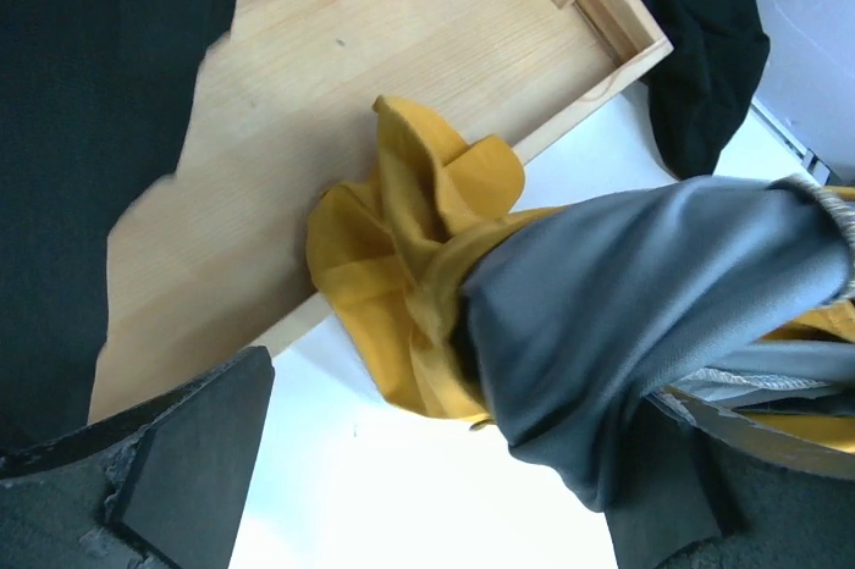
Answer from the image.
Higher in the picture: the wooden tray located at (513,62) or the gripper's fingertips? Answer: the wooden tray located at (513,62)
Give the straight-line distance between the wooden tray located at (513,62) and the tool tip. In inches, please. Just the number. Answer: 15.4
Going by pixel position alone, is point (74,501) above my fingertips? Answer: no
